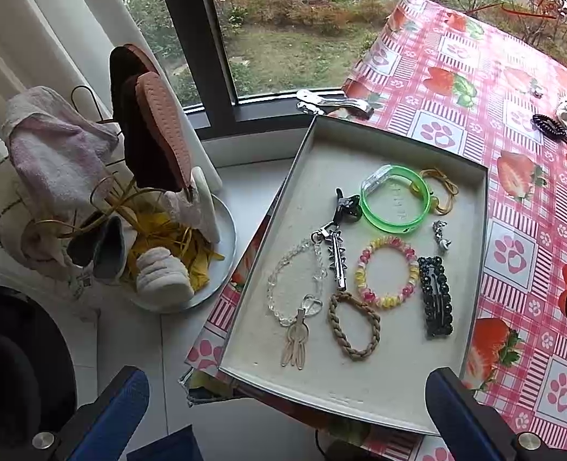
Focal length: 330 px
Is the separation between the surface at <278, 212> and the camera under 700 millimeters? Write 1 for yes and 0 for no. 1
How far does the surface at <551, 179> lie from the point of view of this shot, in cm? about 35.9 centimeters
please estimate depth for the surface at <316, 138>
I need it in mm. about 388 millimeters
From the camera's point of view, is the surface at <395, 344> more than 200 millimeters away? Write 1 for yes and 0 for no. 1
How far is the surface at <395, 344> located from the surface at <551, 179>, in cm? about 34.1 centimeters
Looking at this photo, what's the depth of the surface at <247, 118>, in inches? about 35.8 inches
